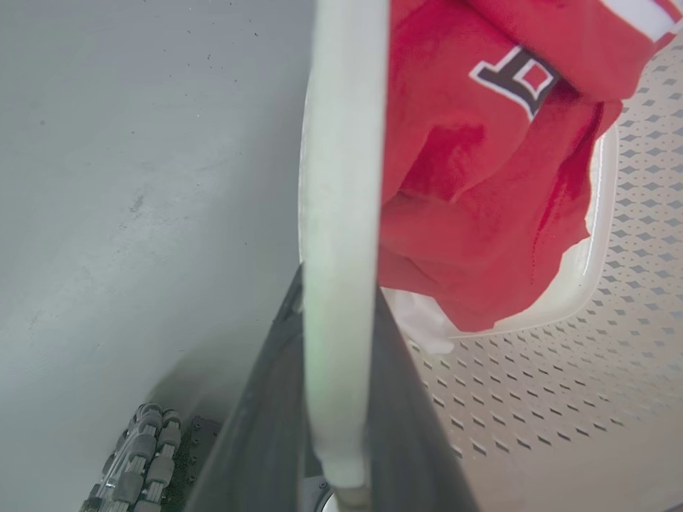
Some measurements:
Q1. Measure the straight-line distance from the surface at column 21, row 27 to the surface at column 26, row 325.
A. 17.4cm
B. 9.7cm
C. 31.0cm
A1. C

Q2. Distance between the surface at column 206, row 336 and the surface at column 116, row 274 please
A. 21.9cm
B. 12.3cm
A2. B

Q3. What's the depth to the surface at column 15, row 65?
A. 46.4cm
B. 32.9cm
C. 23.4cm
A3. B

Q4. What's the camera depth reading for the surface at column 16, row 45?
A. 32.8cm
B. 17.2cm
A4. A

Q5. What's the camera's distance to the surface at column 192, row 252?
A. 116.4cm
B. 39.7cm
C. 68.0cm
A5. B

